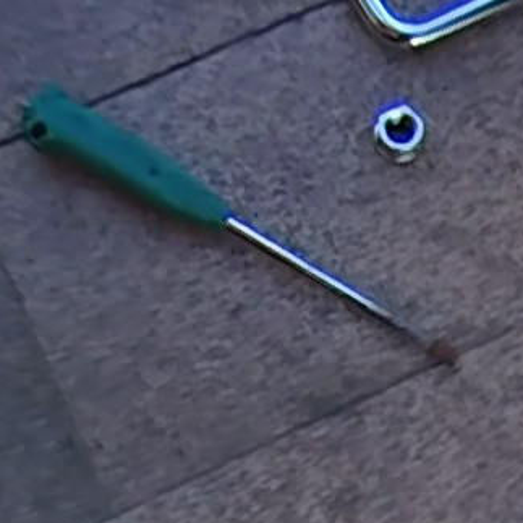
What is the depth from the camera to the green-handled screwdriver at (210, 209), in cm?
51.9
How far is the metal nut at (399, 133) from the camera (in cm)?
52.8
